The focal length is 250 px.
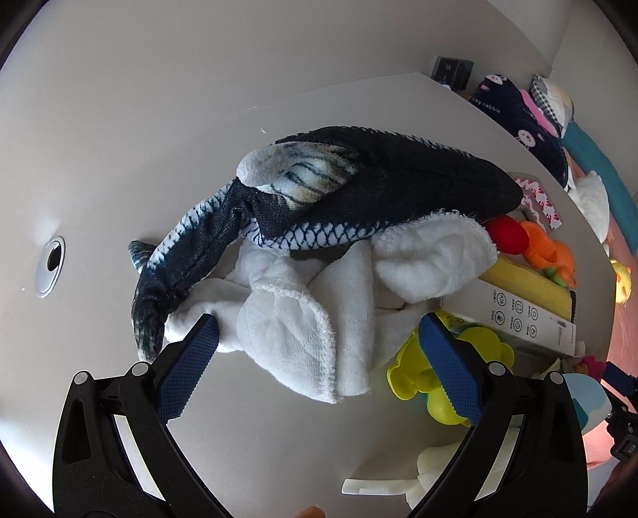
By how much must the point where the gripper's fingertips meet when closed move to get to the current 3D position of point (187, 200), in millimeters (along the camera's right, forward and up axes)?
(-100, 33, 75)

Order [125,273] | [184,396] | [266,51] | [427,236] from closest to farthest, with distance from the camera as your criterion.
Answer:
[184,396] → [427,236] → [125,273] → [266,51]

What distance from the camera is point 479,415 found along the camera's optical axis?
47 millimetres

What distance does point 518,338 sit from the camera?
104 millimetres

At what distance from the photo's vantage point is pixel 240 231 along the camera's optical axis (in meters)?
0.103

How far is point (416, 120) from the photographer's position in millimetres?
232

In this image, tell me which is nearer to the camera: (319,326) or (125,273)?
(319,326)

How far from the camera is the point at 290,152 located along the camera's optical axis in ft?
0.210

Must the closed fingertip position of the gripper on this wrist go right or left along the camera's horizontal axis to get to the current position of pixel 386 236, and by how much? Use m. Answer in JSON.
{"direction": "right", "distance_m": 0.027}

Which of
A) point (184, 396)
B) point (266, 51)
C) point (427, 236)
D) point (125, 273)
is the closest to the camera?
point (184, 396)

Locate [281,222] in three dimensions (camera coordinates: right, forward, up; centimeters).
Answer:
(-1.4, 8.6, 1.1)

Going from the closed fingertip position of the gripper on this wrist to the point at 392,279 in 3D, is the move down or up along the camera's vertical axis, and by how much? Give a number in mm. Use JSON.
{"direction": "up", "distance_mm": 25}

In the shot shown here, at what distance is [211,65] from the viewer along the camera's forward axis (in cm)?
15.8

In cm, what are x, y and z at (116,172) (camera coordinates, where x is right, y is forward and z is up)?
(-19.7, 16.7, 7.9)

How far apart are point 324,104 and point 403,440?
29.7 centimetres

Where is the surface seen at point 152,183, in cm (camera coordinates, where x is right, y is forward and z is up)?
(-14.4, 17.1, 6.0)

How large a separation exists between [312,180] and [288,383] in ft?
0.247

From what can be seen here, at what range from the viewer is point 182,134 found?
7.67 inches

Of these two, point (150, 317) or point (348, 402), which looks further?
point (348, 402)

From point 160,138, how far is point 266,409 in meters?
0.240

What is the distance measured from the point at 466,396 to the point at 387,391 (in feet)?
0.203

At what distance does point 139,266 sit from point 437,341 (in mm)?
170

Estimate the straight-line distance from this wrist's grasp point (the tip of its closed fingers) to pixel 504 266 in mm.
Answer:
129

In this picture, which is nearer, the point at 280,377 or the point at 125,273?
the point at 280,377

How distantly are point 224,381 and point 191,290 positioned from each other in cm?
5.2

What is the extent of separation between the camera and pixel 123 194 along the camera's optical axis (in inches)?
6.50

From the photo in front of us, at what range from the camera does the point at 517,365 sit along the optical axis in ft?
0.388
